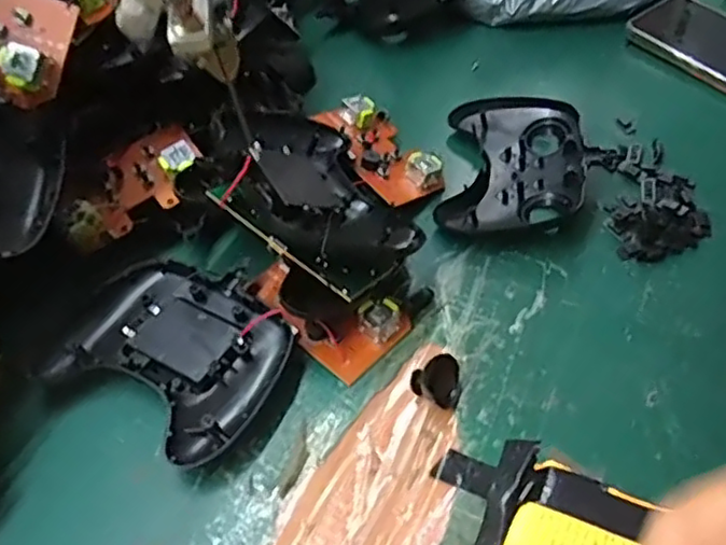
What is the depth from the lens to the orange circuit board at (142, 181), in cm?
39.8
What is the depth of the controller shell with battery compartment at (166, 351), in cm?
35.1
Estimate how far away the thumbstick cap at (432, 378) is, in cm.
34.1
